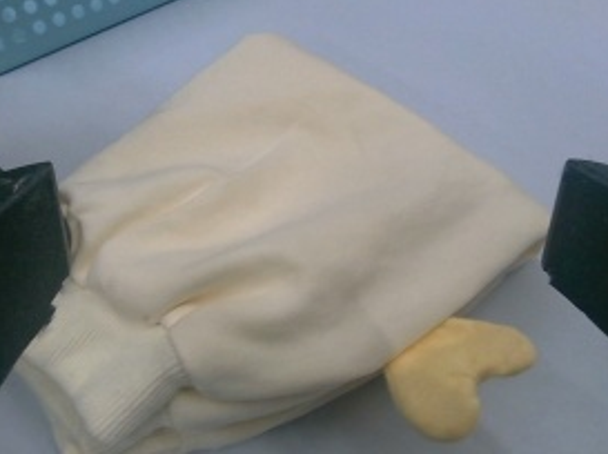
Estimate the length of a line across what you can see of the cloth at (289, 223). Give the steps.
True size ≈ 17.2 cm
Endpoints: (50, 412), (421, 120)
Size in pixels = √((421 - 50)² + (412 - 120)²) = 472 px
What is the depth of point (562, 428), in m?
0.162
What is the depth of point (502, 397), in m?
0.170
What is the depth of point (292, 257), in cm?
15.5
